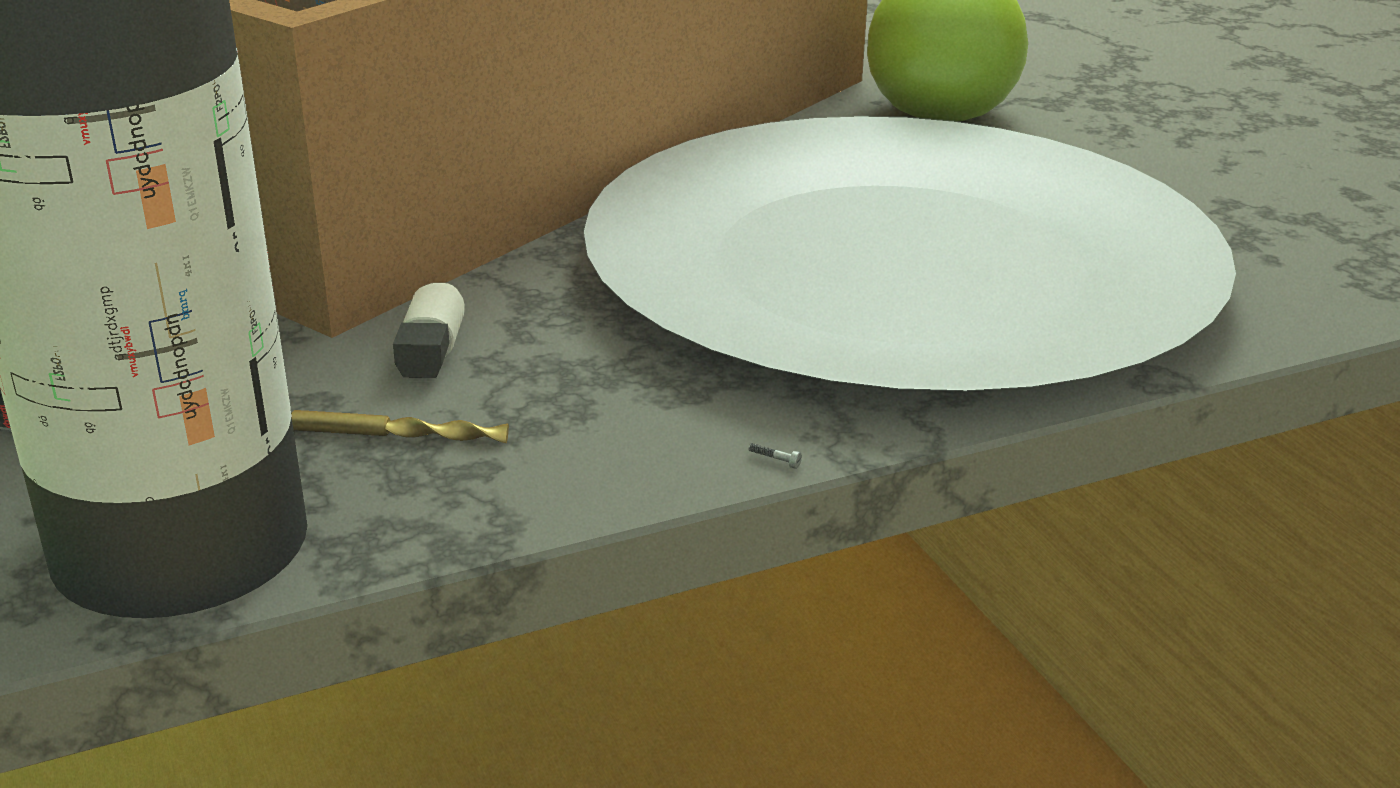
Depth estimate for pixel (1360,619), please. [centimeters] Around 116.9 cm
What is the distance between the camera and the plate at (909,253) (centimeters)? Around 63.5 cm
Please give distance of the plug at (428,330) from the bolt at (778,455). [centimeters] Around 14.0 cm
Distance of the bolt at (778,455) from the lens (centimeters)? Around 50.0 cm
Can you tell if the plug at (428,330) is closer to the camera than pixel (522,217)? Yep
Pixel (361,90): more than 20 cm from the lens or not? Yep
